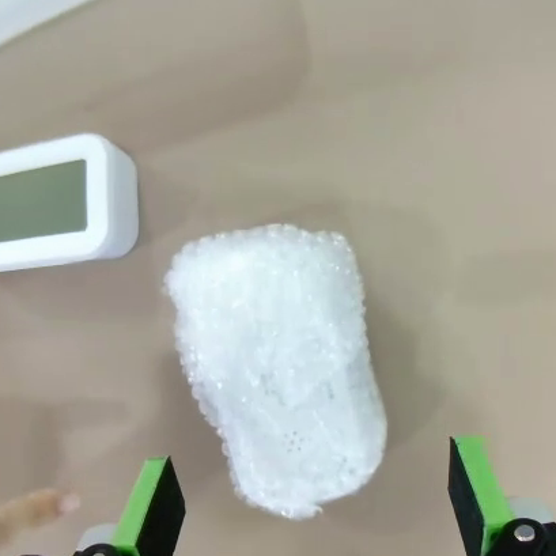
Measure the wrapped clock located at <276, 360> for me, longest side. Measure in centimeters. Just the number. 15.5
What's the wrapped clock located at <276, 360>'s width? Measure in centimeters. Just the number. 9.2
